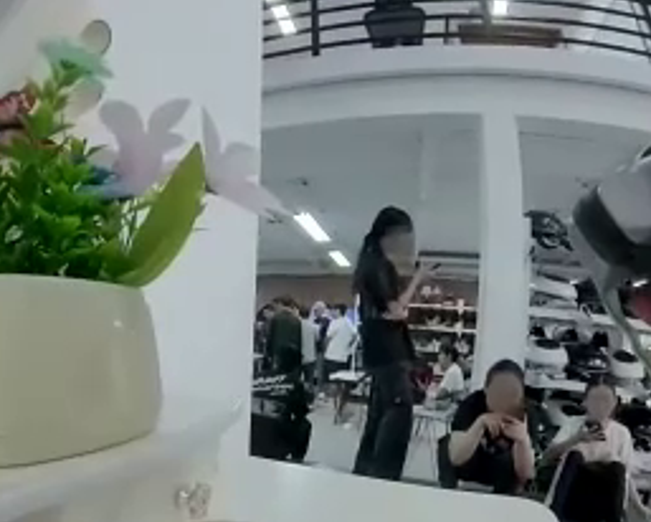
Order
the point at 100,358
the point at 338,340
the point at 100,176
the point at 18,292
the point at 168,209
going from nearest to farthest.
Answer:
the point at 18,292, the point at 100,358, the point at 100,176, the point at 168,209, the point at 338,340

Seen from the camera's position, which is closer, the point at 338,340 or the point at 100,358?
the point at 100,358

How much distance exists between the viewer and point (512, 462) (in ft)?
5.049

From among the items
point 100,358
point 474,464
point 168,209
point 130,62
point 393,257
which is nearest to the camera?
point 100,358

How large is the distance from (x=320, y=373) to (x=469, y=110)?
3670 mm

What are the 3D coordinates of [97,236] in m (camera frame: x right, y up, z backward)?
(-0.103, 0.016, -0.160)

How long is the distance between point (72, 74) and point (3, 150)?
45 millimetres

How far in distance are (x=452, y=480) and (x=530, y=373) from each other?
900mm

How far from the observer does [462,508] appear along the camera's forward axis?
303 mm

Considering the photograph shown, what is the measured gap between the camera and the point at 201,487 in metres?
0.205

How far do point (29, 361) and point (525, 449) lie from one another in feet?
5.998

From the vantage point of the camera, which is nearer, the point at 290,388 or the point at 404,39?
the point at 290,388

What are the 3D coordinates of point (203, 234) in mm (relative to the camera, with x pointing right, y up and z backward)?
(-167, 42, -530)

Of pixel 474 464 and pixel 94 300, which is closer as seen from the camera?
pixel 94 300

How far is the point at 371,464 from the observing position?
1.950 meters

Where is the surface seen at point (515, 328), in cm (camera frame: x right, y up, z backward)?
(115.3, -35.1, -228.5)

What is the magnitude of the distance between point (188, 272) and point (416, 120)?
8.791 feet

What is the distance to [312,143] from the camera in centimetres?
324.0

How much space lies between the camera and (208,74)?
0.564 metres

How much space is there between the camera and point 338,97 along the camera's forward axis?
9.417ft

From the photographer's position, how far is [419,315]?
16.964 ft

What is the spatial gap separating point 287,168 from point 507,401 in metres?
2.805

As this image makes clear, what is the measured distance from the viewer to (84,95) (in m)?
0.157
